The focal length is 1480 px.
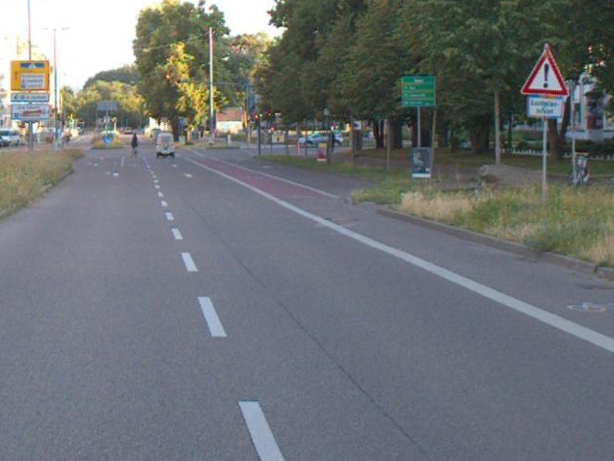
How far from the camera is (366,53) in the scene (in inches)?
2435

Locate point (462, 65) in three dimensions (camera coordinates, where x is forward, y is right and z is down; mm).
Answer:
(43709, 4475, -4576)

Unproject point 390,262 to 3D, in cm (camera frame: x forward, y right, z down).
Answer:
(2026, 111, 39)

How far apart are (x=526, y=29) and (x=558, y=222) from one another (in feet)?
73.3

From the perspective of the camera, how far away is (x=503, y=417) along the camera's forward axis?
8.85 metres

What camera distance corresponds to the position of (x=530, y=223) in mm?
24274

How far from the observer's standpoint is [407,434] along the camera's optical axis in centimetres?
827

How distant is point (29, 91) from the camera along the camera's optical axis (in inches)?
2942

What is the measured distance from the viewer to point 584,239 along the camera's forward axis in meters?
20.4

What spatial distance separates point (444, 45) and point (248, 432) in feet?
119

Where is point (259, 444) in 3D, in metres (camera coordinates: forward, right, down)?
(7.78, -0.25, 1.05)

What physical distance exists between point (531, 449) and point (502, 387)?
6.16 feet

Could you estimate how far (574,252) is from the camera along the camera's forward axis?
792 inches

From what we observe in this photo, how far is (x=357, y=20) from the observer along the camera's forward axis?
246 feet

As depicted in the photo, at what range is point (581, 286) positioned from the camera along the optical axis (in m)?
17.3
